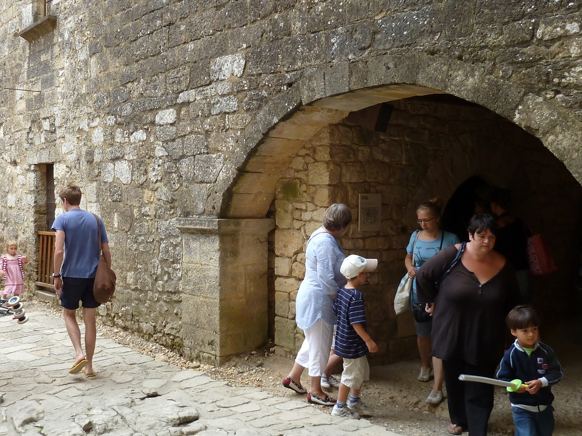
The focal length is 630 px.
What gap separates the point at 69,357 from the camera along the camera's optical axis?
5.36 metres

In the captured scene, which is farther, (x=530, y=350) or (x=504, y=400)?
(x=504, y=400)

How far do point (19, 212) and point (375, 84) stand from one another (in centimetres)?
613

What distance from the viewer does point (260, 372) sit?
198 inches

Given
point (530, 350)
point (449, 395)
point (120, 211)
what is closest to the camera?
point (530, 350)

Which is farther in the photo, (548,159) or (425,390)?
(548,159)

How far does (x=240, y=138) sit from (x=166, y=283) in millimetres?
1729

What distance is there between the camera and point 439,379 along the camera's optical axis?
4.34 m

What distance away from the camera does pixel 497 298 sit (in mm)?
3595

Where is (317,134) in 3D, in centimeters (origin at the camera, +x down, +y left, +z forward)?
(-65, -20, 495)

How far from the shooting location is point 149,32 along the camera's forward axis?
568cm

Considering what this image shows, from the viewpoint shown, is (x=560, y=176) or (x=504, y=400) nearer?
(x=504, y=400)

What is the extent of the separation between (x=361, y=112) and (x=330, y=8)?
1067mm

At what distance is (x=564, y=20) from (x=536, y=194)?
3867 millimetres

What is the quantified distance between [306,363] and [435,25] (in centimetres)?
225

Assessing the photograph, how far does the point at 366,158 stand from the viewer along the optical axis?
5.17 metres

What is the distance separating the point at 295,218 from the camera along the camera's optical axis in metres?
5.21

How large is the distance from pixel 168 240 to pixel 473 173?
2.83 metres

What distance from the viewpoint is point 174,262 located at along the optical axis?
5.64 meters

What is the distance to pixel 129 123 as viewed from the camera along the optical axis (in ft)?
19.7

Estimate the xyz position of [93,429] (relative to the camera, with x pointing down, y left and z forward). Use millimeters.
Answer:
(1274, 1188, 3706)

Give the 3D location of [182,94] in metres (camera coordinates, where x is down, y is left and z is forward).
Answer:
(-1.06, 0.93, 5.35)

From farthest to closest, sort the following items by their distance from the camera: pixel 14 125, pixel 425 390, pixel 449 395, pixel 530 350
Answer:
pixel 14 125 → pixel 425 390 → pixel 449 395 → pixel 530 350
